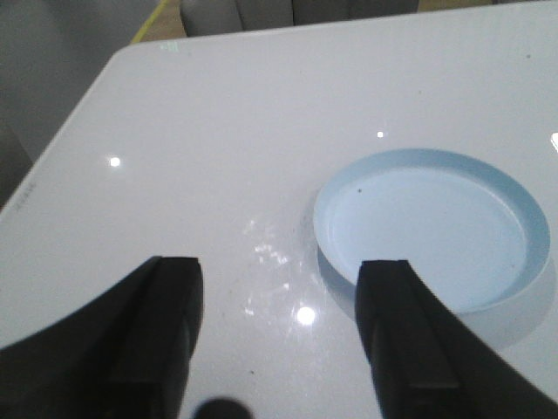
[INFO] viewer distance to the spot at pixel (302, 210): 16 inches.
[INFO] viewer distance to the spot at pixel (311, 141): 19 inches.
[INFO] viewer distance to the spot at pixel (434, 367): 3 inches.
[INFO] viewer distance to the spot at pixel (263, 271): 14 inches.
